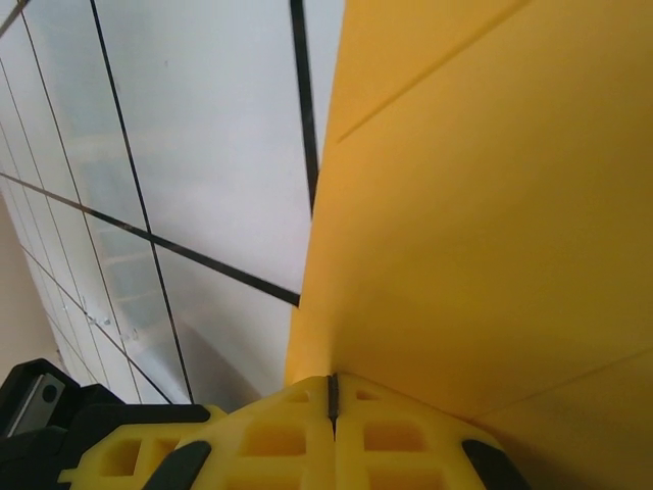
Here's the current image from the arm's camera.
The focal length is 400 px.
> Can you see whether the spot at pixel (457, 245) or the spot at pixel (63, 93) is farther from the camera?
The spot at pixel (63, 93).
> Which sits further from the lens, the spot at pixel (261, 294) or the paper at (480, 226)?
The spot at pixel (261, 294).
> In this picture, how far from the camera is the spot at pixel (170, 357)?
191 mm.
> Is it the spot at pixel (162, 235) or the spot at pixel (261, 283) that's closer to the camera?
The spot at pixel (261, 283).
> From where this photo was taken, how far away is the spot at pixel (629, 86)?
41 mm.
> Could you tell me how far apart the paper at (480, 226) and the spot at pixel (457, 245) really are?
5 mm.
